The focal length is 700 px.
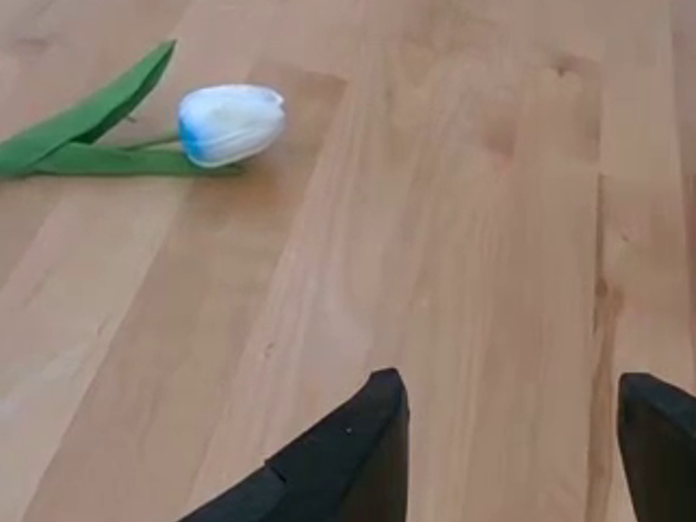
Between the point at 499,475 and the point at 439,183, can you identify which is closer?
the point at 499,475

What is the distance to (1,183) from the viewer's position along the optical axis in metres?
0.318

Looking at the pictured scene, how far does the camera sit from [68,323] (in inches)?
11.05

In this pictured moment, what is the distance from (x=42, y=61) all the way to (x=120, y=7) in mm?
56

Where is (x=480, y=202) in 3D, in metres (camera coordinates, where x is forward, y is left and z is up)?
(0.342, -0.066, 0.029)

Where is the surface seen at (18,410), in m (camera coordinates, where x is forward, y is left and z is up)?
(0.258, 0.113, -0.052)

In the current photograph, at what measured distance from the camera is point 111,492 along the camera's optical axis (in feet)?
0.799

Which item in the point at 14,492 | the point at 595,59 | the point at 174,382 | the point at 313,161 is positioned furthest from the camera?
the point at 595,59

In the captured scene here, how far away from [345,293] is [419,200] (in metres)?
0.067

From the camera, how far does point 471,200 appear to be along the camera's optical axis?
34.2 centimetres

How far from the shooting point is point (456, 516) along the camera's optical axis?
247 mm

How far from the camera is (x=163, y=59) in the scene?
1.100ft

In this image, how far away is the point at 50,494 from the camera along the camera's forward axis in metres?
0.242

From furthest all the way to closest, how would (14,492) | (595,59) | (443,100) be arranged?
(595,59)
(443,100)
(14,492)

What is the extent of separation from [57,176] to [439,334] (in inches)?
6.99

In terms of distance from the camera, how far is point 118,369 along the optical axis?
271 millimetres

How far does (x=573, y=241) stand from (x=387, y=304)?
10.2cm

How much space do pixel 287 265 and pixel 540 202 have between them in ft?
0.434

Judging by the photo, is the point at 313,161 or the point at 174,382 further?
the point at 313,161

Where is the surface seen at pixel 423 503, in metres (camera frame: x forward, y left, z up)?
(0.249, -0.028, -0.088)

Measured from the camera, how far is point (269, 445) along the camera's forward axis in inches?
10.17

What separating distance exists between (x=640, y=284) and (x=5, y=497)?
0.888 feet

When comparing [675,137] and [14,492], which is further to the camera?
[675,137]
